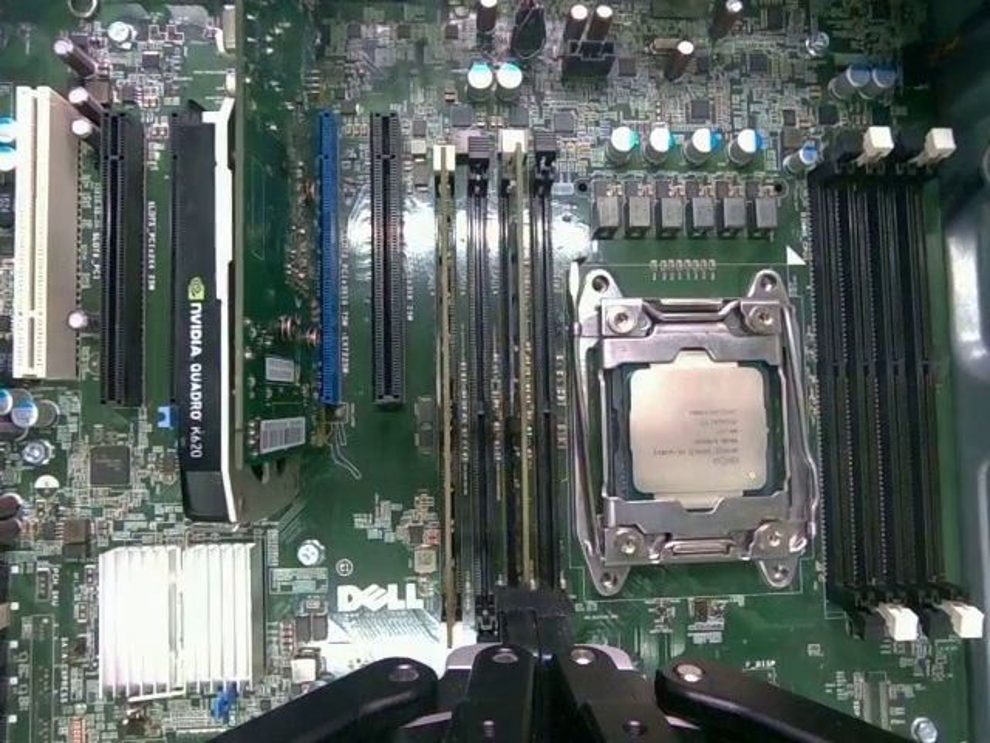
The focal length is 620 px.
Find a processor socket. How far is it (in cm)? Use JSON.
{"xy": [693, 427], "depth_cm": 19.1}
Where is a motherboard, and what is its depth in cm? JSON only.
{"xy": [387, 511], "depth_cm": 19.2}
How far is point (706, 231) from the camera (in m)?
0.199
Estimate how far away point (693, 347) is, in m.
0.193
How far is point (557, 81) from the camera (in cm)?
20.2
